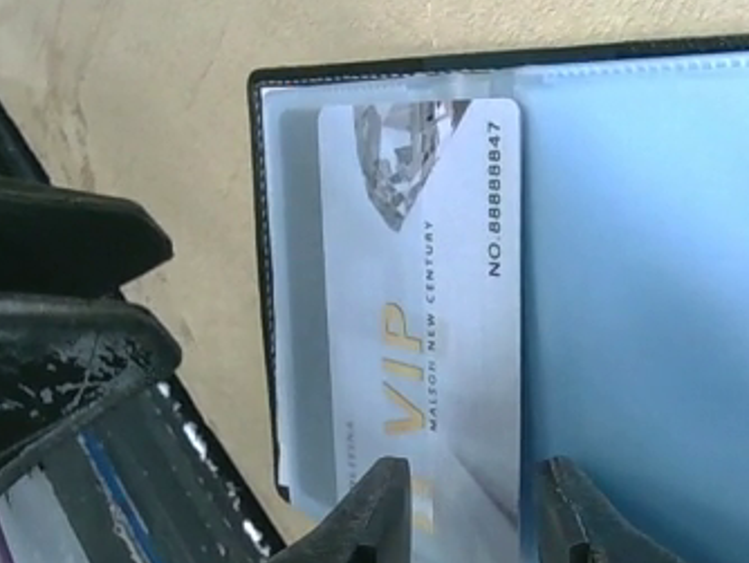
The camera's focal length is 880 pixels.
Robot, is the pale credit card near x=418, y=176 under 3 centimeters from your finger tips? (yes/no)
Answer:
no
